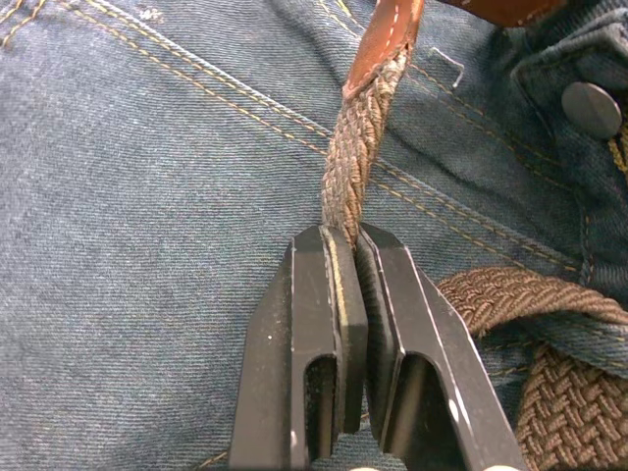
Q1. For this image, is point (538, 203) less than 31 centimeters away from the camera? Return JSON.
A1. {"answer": true}

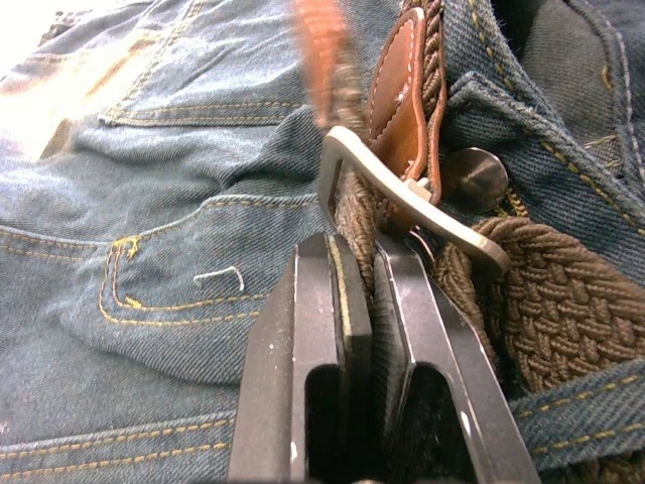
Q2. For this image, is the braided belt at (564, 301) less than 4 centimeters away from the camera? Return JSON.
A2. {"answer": false}

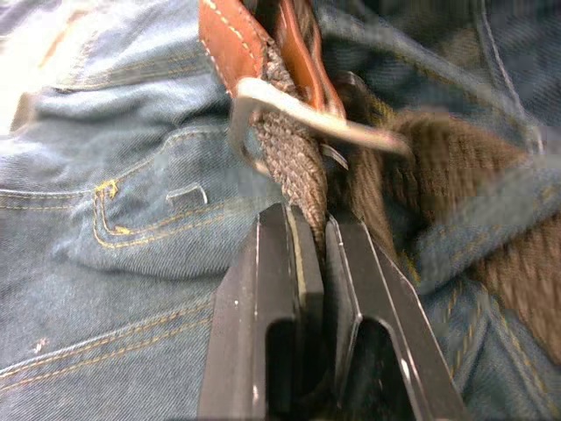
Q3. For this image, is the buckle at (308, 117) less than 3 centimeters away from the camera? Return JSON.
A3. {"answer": false}

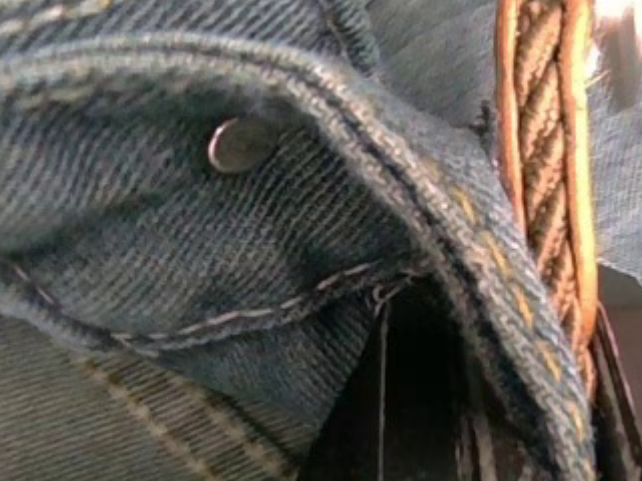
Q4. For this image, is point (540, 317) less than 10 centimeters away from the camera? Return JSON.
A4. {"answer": true}

